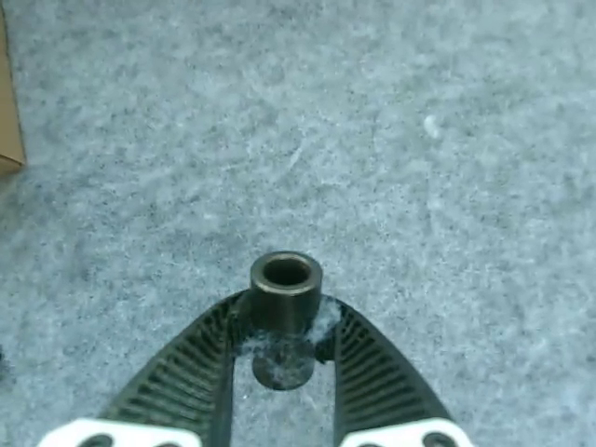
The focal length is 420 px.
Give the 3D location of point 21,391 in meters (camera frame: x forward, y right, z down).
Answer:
(0.173, -0.118, 0.069)

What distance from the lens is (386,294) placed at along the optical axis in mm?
154

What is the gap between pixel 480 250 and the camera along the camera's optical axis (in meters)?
0.151

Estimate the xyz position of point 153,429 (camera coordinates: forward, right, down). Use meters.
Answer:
(0.075, -0.028, 0.037)

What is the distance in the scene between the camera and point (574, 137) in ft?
0.495

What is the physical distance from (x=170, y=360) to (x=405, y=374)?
51 millimetres

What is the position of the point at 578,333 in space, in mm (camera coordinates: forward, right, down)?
(141, 91, 37)

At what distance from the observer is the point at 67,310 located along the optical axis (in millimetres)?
175

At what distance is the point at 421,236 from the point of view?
15.5 centimetres

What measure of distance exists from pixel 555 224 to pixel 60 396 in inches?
7.89

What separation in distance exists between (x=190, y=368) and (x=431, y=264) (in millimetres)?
95

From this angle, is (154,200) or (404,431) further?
(154,200)

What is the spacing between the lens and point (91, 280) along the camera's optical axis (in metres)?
0.175

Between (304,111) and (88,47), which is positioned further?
(88,47)

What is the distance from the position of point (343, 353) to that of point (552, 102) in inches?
4.83

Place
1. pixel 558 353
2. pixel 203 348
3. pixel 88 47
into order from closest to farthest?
pixel 203 348 < pixel 558 353 < pixel 88 47

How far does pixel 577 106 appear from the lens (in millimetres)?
152

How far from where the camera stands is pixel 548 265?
146 mm

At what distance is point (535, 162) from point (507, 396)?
0.082m

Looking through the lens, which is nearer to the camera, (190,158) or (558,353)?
(558,353)

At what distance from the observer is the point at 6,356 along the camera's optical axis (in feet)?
0.579

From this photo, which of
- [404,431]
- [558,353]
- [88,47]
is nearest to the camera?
[404,431]

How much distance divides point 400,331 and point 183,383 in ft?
0.286
